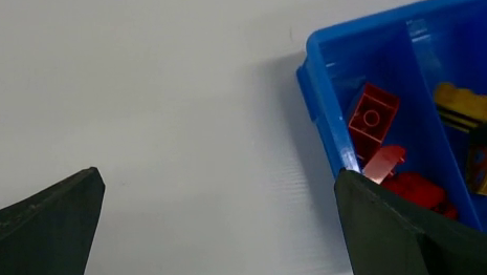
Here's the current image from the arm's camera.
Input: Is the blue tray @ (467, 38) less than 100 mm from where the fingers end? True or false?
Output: False.
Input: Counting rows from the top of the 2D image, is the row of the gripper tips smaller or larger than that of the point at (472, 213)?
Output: Smaller.
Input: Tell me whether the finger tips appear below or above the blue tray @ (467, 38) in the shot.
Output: Below.
